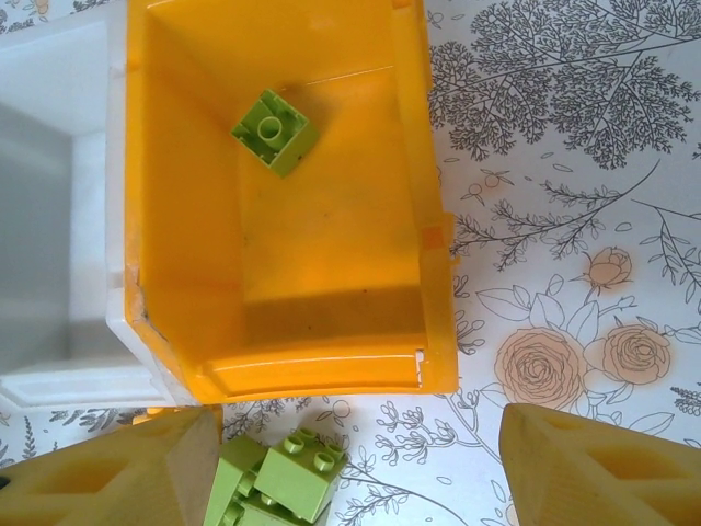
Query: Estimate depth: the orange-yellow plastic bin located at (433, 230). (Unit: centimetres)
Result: I'd estimate 13.9 centimetres.
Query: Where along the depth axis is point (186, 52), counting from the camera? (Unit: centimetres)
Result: Depth: 19.8 centimetres.
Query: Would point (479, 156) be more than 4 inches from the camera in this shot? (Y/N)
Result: Y
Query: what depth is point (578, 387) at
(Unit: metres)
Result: Close to 0.192 metres.
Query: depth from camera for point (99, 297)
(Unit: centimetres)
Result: Its depth is about 25.9 centimetres.
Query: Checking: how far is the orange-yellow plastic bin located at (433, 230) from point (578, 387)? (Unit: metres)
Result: Roughly 0.114 metres in a straight line.
